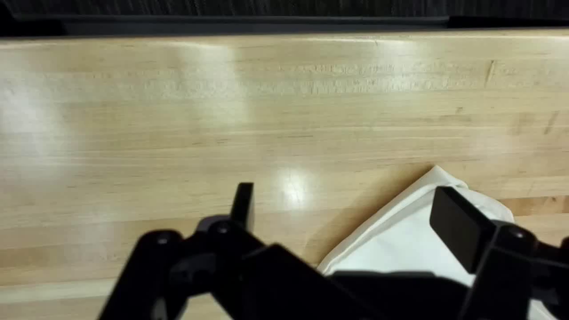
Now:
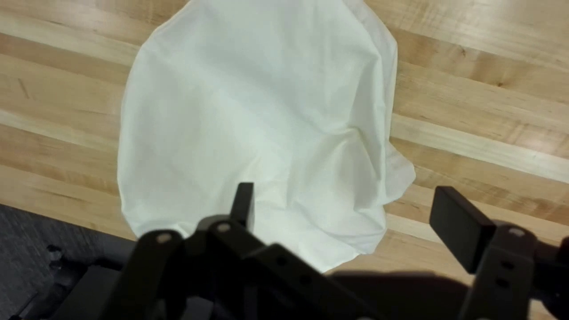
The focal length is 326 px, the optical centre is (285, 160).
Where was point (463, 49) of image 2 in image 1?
[553, 197]
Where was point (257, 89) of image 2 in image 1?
hidden
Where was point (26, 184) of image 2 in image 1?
out of view
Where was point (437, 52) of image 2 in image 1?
[534, 204]
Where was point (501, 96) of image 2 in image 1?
out of view
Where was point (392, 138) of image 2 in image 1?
hidden
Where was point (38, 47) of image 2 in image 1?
hidden
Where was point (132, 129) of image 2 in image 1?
out of view
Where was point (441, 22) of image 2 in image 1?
[535, 186]
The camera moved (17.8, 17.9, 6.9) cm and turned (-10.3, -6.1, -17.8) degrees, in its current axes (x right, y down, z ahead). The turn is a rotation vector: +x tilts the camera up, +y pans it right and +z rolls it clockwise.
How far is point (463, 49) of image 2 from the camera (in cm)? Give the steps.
Same point in image 1: (553, 197)
Lens distortion: small
Corrected for the turn = (553, 197) rotated by (10.3, 6.1, 17.8) degrees = (590, 231)
Shift in y = 231 − 49 = 182 px
Pixels from centre = 231 − 160 = 71 px
Depth = (focal length × move down − pixels from centre × move ahead) / shift = (326 × 17.9 − 71 × 6.9) / 182 = (5835.4 − 489.9) / 182 = 5345.5 / 182 = 29.4 cm
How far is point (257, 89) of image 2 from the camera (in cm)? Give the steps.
Same point in image 1: hidden, so can't triangulate
Estimated depth ≈ 30.5 cm
